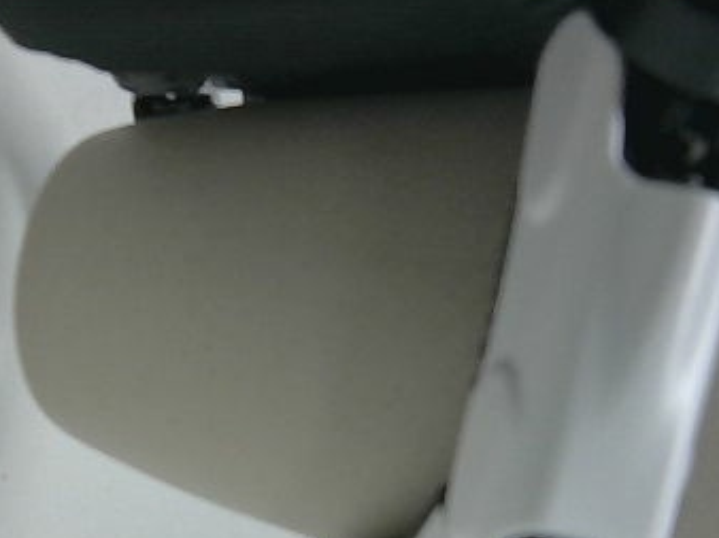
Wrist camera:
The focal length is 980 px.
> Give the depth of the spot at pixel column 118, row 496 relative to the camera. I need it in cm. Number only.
31.5
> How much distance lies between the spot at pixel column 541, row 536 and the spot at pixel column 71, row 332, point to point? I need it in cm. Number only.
7.4
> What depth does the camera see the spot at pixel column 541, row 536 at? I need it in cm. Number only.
8.2
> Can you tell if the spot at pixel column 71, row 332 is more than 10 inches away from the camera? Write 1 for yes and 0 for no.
0
